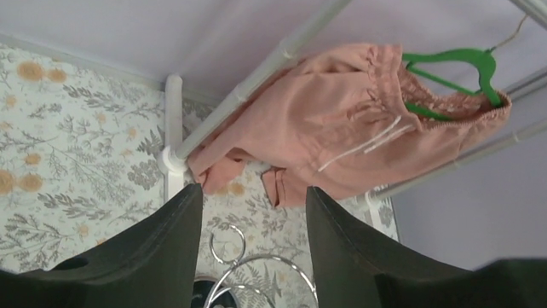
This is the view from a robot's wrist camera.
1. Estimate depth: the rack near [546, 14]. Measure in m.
0.389m
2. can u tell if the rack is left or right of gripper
Right
